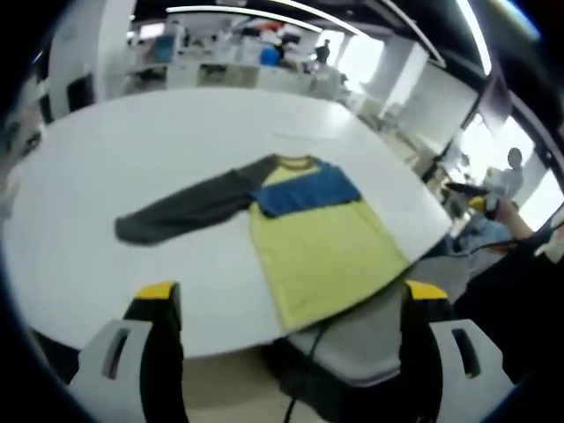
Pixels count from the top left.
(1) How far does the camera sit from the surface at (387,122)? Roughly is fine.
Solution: approx. 322 centimeters
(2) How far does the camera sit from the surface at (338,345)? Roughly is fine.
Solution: approx. 25 centimeters
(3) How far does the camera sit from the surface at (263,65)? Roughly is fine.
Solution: approx. 190 centimeters
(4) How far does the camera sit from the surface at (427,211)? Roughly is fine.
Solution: approx. 64 centimeters
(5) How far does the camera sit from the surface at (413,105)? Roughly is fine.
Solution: approx. 349 centimeters
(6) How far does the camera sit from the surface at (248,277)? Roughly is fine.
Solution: approx. 30 centimeters
